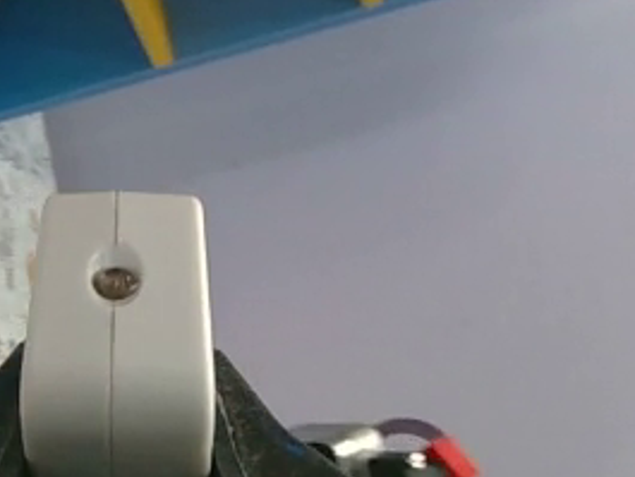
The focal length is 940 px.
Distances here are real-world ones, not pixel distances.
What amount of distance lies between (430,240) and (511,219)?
0.224ft

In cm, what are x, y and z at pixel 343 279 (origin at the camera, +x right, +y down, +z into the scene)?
(2.0, 3.5, 82.3)

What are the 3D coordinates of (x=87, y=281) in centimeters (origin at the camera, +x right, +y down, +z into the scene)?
(-2.6, 0.5, 10.2)

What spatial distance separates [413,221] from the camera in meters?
0.830

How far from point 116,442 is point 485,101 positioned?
0.784 m

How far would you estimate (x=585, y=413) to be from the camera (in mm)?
797

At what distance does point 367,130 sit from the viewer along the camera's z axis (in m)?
0.847

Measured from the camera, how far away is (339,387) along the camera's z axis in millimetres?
805

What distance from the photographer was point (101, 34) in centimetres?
60.0

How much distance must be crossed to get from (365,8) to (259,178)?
0.912 feet

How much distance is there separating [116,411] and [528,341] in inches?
29.22

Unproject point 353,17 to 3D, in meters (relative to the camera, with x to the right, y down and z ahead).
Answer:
(0.020, -0.135, 0.594)

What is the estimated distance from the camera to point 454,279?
2.690 feet

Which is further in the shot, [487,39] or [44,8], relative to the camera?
[487,39]

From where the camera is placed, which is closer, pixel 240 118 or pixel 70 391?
pixel 70 391

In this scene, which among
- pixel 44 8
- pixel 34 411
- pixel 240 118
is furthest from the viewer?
pixel 240 118

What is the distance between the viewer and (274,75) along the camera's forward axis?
0.860 metres

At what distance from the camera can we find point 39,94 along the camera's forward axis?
1.941 ft

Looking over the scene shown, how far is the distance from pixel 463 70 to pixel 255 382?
0.324 m

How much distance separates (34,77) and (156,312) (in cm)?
53.5

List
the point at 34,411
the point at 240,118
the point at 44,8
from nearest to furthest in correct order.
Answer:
1. the point at 34,411
2. the point at 44,8
3. the point at 240,118

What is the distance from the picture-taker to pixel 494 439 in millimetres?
795
